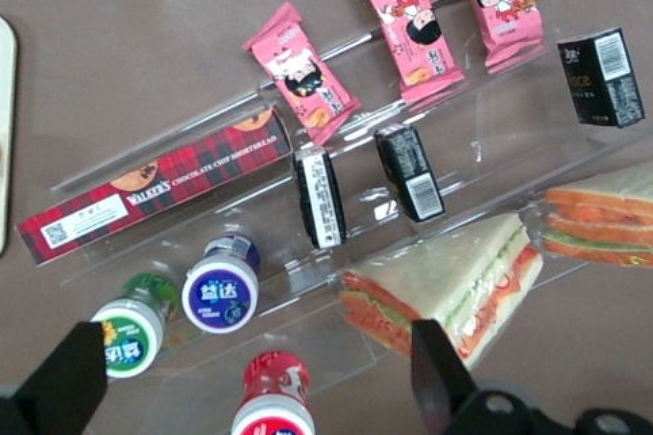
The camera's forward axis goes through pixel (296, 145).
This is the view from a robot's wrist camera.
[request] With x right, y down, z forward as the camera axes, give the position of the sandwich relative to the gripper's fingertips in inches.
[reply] 3.9, 1.3, 6.5
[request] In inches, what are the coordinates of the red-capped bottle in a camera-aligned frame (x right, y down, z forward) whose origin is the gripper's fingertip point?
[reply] -0.2, 5.1, 7.0
